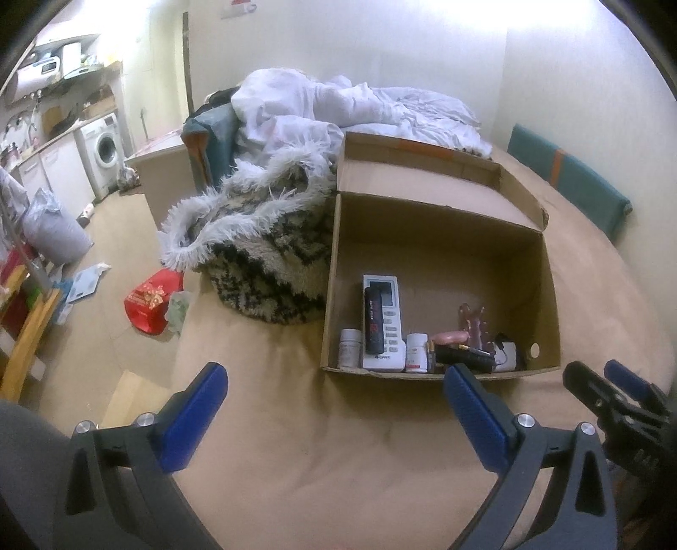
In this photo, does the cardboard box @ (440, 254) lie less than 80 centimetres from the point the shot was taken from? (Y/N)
Y

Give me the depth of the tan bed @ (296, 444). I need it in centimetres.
Roughly 23.2 centimetres

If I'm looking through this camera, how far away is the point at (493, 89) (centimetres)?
Roughly 119.2 centimetres

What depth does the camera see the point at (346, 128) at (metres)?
Roughly 0.832 metres

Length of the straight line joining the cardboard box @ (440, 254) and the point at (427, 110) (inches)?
Roughly 55.2 inches

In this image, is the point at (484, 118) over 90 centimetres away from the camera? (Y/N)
Y

